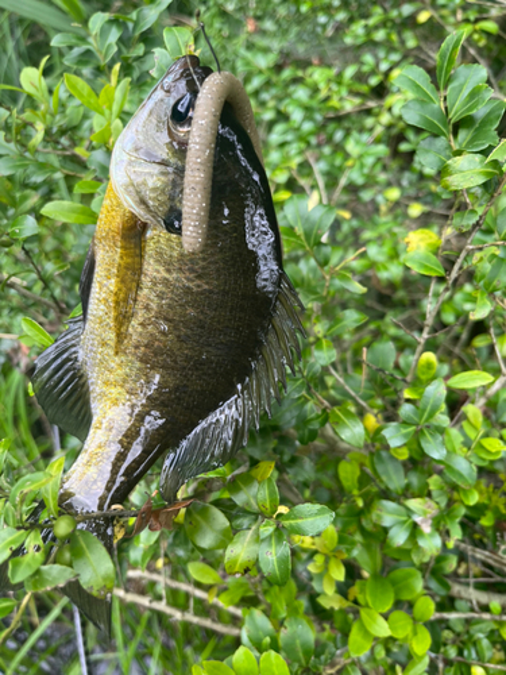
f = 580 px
### Give the depth of the green leaf at column 92, row 563 relative to the camera. I need it in cm.
~16.4 centimeters

### The twig at column 177, row 613: more than 10 centimeters from the lens or not? Return a boolean.
True

### Which has the larger distance to the camera, the point at column 68, row 390 or the point at column 240, row 141?
The point at column 68, row 390

### For this image, determine the depth of the point at column 211, row 535. I need it in cm.
~20.1 centimeters

### Measure how far the twig at column 177, row 613 and the green leaf at column 92, row 563 are from each other. I need it in cm.
~15.6 centimeters

### At what distance from the camera does the point at column 265, row 300 appear, in cm?
~20.5 centimeters

### Checking: how far is the point at column 68, row 390 from the point at column 265, row 300, in cm?
~9.0 centimeters

